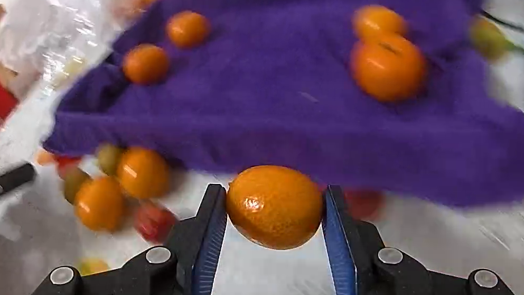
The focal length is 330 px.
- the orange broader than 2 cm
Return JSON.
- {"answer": true}
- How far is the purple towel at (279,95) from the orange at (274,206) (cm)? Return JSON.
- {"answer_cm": 13.4}
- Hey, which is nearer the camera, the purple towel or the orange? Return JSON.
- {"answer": "orange"}
